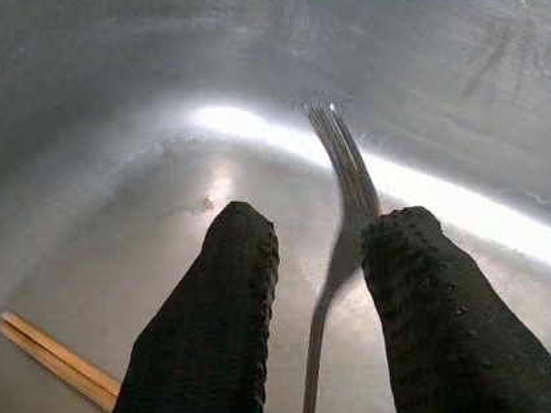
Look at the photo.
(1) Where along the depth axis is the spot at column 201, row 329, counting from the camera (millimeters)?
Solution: About 68 millimeters.
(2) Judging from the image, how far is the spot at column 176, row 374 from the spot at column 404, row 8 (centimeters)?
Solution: About 25.2 centimeters.
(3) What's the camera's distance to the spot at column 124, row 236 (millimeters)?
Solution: About 300 millimeters.
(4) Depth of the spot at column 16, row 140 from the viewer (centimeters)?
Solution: About 26.8 centimeters.
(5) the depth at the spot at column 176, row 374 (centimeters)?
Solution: About 6.3 centimeters.
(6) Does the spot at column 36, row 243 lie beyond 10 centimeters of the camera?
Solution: Yes.
